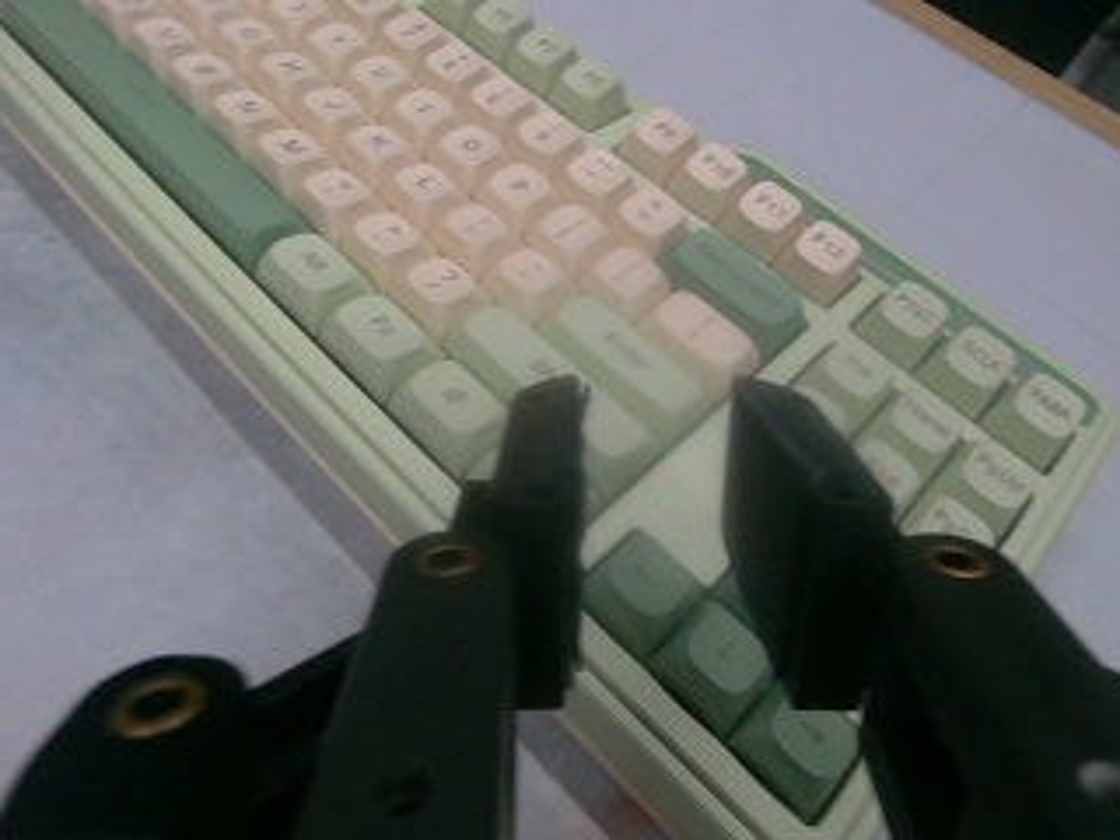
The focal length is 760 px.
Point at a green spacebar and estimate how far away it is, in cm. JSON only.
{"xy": [236, 208], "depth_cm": 17.3}
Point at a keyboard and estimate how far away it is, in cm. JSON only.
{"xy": [432, 225], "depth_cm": 18.5}
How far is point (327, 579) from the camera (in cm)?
15.6
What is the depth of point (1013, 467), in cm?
16.9
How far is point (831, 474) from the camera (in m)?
0.080
